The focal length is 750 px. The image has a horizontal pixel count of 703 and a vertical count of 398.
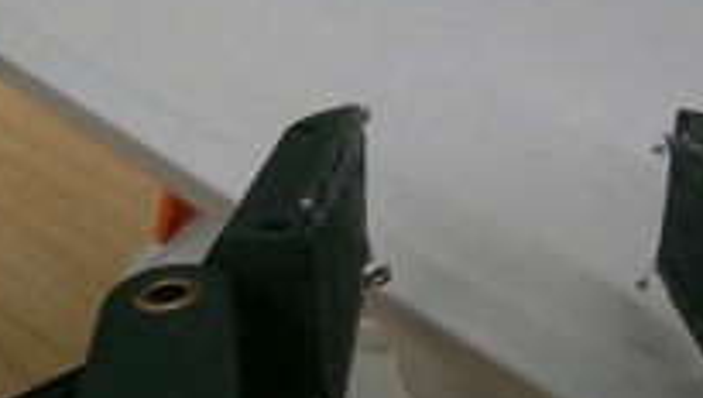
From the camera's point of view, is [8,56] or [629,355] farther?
[8,56]

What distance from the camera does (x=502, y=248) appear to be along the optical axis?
0.125m

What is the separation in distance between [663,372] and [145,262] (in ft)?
0.894

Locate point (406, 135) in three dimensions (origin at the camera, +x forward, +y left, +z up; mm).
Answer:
(146, -11, 13)

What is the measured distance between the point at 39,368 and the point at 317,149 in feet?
0.911

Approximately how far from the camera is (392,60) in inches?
6.35

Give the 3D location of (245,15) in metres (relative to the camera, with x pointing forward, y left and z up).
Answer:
(0.180, 0.025, 0.044)

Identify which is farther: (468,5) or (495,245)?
(468,5)

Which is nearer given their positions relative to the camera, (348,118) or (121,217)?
(348,118)

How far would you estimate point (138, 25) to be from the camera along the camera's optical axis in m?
0.183

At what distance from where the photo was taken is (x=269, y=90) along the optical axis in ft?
0.530

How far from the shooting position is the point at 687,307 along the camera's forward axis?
92 mm

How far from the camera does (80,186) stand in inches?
15.36

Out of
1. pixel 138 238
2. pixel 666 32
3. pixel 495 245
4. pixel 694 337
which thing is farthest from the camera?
pixel 138 238

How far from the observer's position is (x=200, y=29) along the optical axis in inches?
7.03

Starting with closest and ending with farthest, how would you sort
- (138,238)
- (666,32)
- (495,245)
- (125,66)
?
(495,245), (666,32), (125,66), (138,238)

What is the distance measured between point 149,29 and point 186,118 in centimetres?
4.0

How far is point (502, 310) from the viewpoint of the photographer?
0.113 metres

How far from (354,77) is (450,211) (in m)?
0.043

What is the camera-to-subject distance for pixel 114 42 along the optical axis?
18.0 centimetres

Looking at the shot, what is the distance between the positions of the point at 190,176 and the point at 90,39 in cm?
6.0

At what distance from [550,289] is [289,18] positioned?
0.308 ft

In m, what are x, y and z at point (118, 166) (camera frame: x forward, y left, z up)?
(0.395, 0.116, 0.017)
